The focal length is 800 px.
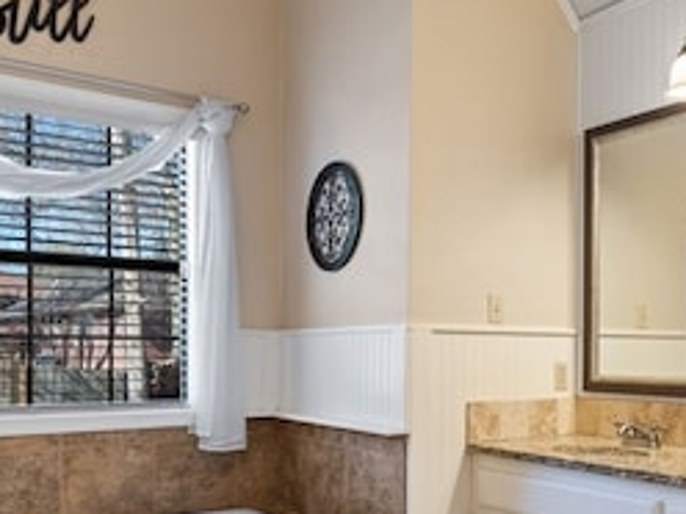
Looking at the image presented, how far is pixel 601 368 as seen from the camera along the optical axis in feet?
9.96

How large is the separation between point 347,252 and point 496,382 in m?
0.77

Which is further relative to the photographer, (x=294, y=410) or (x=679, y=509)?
(x=294, y=410)

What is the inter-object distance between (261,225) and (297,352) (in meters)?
0.59

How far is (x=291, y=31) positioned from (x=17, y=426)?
1976mm

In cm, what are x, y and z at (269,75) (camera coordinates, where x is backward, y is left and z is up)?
(-372, 30, 78)

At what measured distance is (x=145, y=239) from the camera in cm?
353

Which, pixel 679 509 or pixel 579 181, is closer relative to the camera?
pixel 679 509

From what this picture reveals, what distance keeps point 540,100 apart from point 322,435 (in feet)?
5.29

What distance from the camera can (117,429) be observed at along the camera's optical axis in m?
3.27

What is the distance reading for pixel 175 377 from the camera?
3533 mm

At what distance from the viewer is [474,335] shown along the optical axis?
9.59 ft

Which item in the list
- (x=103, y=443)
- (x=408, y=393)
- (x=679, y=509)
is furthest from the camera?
(x=103, y=443)

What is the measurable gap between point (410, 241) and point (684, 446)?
1.22m

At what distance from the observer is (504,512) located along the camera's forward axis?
2.72m

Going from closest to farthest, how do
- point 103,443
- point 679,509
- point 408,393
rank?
point 679,509, point 408,393, point 103,443

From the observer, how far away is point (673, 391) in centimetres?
274

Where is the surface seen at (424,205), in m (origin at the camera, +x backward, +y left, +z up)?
(-2.85, -0.30, 0.17)

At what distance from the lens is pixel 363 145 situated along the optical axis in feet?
10.2

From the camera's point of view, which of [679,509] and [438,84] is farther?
[438,84]

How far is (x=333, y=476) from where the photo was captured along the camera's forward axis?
10.4ft

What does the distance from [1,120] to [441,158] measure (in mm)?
1692

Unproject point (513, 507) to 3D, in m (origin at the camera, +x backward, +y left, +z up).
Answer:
(-2.68, -0.60, -0.88)
